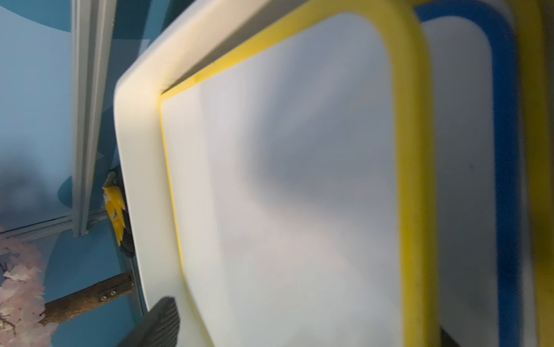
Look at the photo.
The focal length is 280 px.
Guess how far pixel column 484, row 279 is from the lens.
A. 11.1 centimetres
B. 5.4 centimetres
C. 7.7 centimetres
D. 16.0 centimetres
A. 11.1 centimetres
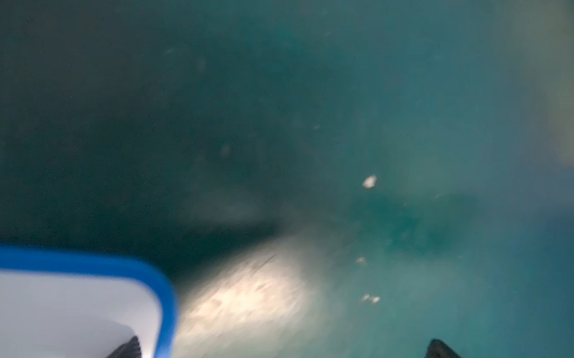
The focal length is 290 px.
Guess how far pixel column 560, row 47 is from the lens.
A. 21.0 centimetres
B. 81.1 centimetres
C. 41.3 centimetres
A. 21.0 centimetres
